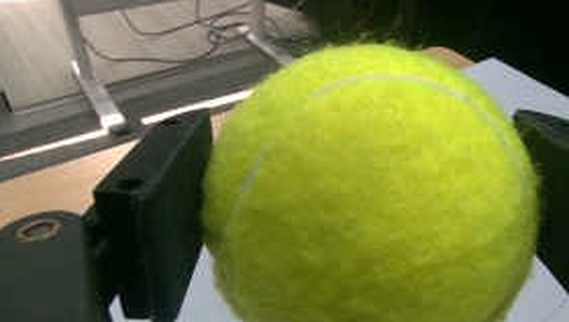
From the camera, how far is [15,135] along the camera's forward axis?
1580 mm

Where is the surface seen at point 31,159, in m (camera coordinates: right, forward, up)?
(-0.793, 1.485, 0.001)

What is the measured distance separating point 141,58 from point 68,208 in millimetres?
1704

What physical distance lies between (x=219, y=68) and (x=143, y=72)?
31.0cm

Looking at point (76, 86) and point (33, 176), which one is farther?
point (76, 86)

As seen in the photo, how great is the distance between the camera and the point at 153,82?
1873 mm

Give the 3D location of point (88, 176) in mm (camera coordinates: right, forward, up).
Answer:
(-194, 464, -16)

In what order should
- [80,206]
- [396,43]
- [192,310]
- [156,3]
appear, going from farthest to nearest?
[156,3] > [396,43] > [80,206] > [192,310]

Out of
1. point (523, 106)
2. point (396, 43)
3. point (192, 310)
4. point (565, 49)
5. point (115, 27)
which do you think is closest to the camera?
point (192, 310)

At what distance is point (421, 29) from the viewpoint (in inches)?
64.23

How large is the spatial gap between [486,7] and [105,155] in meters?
1.360

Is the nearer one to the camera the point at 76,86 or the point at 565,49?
the point at 565,49

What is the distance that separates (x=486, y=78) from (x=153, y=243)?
2.055ft

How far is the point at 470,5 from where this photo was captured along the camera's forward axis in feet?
4.811

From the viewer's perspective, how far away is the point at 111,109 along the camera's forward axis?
1.640 meters

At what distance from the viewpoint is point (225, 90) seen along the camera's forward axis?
184.8 cm

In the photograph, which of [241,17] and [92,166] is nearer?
[92,166]

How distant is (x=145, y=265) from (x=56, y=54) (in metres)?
2.225

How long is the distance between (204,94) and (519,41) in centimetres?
116.6

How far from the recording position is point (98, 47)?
6.792ft

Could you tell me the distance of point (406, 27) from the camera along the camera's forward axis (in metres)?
1.623

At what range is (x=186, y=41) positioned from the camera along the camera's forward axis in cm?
216.5

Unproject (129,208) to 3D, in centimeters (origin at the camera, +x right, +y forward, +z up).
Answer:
(-2.4, 7.1, -0.7)
